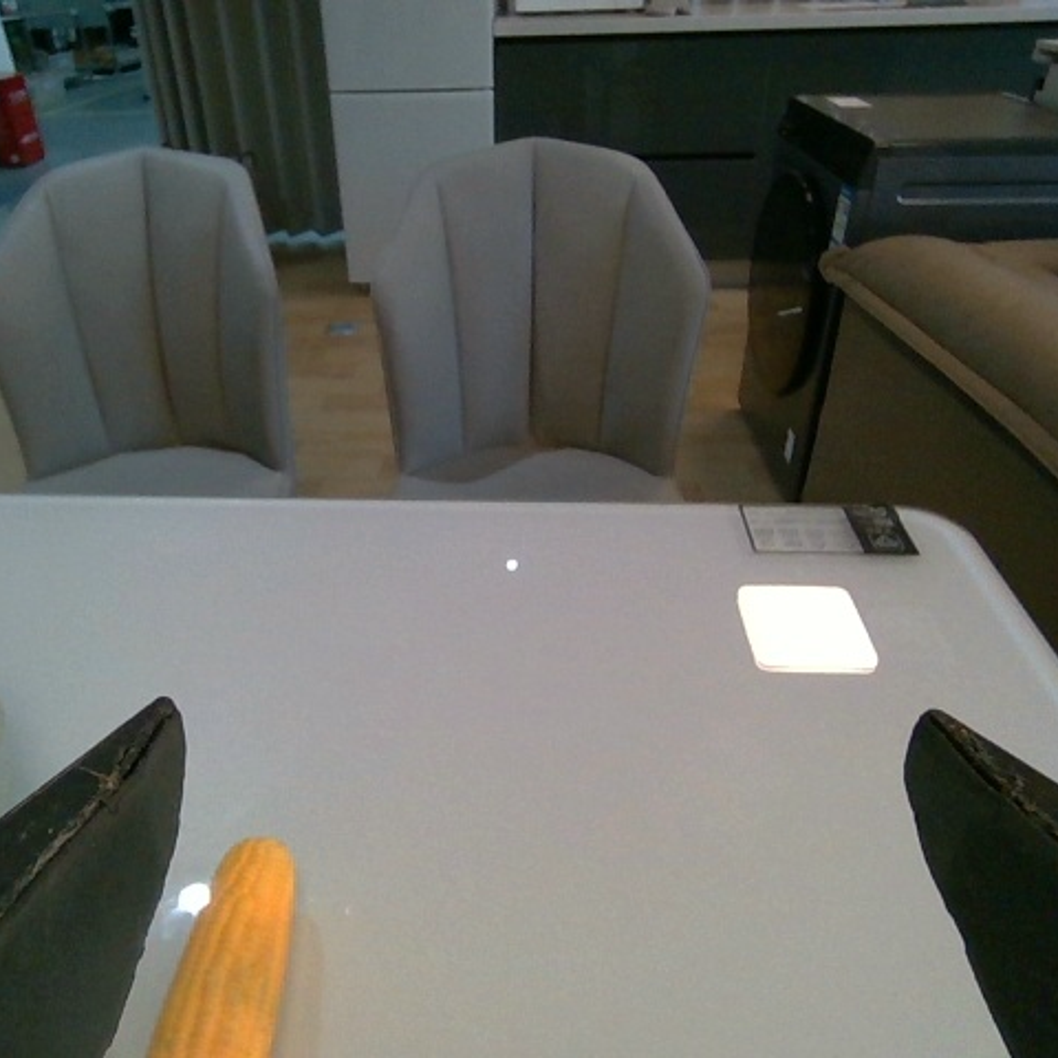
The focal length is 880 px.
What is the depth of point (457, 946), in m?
0.436
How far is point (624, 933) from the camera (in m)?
0.446
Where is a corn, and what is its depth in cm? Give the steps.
Position in the image: (232, 955)
Endpoints: (189, 942), (287, 967)
Apparent size = sqrt((287 - 189)^2 + (967 - 942)^2) = 101 px
Actual size ≈ 4.5 cm
Depth = focal length * actual size / apparent size = 880 * 4.5 / 101 = 39.2 cm
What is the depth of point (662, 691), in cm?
60.1
